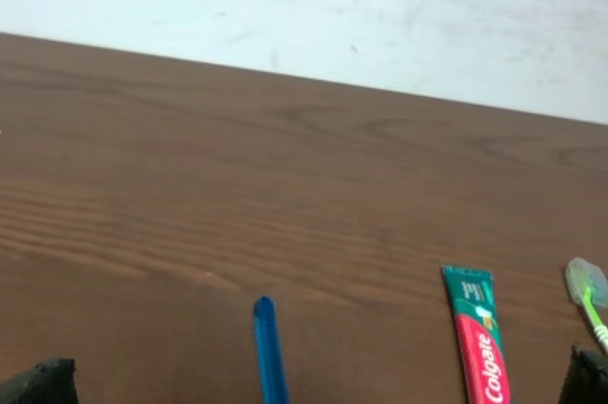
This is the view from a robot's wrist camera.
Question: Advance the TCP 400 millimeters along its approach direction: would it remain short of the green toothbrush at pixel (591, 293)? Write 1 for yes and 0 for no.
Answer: 0

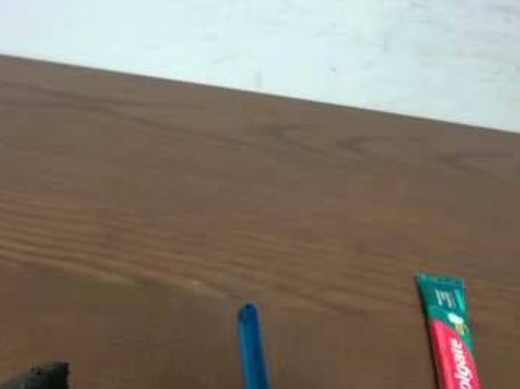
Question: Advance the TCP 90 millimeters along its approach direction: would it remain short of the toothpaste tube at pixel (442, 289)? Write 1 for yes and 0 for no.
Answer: 1

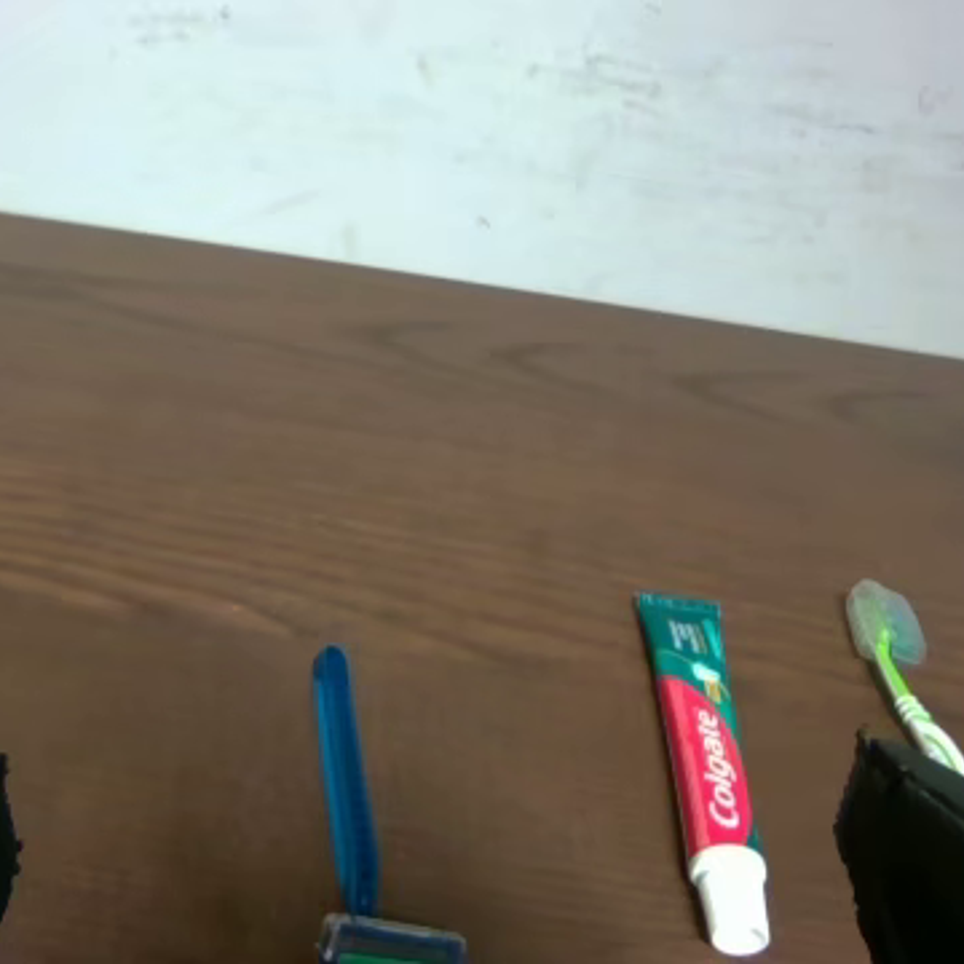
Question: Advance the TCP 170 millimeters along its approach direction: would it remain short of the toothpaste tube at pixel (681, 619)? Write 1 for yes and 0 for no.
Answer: 1

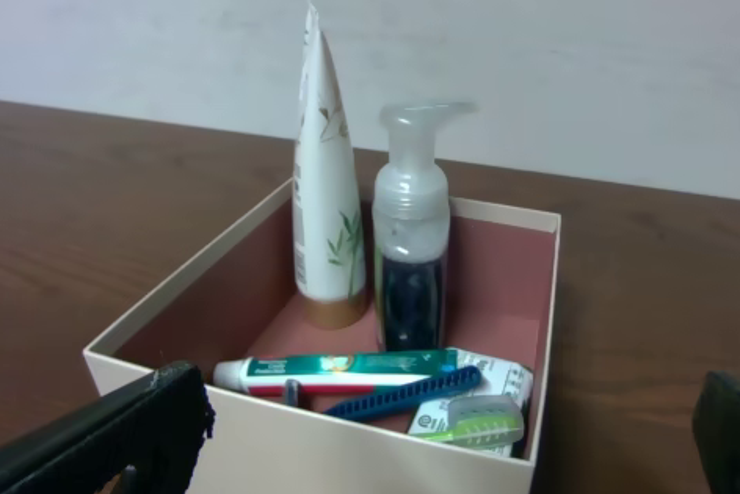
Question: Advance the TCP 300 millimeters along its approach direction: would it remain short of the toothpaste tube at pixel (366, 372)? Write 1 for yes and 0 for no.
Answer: 0

